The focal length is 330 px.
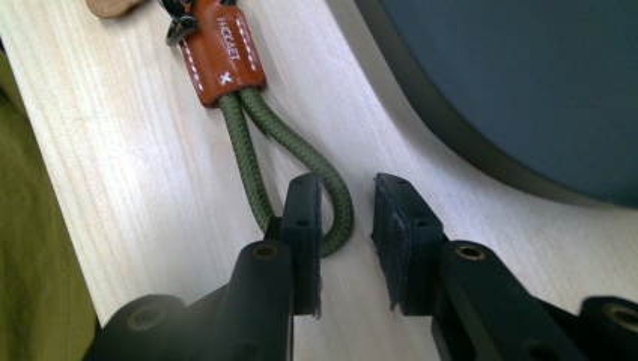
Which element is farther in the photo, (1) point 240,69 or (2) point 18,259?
(2) point 18,259

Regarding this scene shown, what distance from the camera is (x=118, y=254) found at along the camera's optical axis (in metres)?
0.126

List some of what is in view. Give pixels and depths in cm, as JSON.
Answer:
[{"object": "red-brown leather tag", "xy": [220, 51], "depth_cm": 11.5}]

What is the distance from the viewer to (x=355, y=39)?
118 millimetres

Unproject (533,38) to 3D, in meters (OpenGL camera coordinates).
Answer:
(0.072, 0.047, -0.108)

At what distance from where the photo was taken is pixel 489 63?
0.110 m

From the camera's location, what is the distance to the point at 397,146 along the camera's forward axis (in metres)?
0.115

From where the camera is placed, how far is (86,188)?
129 mm

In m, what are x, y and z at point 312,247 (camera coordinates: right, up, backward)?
(-0.001, -0.015, -0.072)

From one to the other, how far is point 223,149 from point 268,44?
4.3cm

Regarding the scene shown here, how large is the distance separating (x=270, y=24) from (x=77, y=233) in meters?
0.111

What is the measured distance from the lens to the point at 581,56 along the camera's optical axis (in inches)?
4.17

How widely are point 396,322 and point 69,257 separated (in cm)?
19.1

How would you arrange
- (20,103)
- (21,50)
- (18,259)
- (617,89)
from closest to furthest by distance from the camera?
(617,89) → (21,50) → (18,259) → (20,103)

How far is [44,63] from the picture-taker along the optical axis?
0.440 feet

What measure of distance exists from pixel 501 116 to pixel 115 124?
14.3cm

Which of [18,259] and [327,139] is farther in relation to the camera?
[18,259]

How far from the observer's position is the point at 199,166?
12.4 cm
